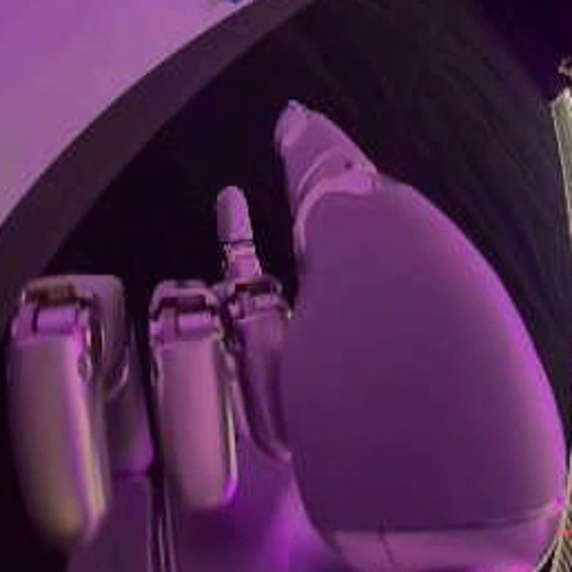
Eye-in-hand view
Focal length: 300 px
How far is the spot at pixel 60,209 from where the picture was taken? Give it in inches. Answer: 7.9 in from the camera.
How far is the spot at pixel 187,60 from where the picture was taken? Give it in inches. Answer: 9.9 in from the camera.
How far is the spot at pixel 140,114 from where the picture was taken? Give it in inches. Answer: 9.2 in from the camera.
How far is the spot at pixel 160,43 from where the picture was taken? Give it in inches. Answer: 7.2 in from the camera.
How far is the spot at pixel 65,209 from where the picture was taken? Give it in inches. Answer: 8.1 in from the camera.
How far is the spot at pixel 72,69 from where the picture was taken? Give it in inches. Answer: 5.0 in from the camera.
